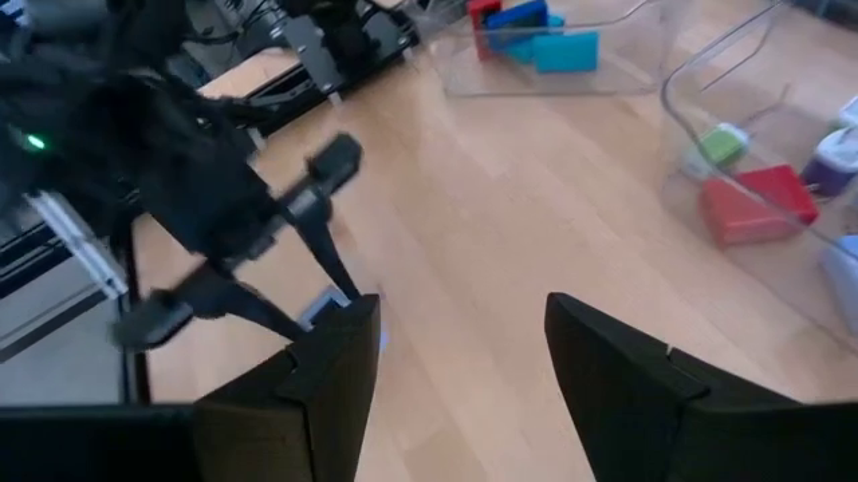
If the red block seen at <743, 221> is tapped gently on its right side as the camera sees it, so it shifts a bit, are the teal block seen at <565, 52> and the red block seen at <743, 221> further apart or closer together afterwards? closer together
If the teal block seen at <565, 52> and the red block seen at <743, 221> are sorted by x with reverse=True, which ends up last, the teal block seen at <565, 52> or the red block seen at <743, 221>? the teal block
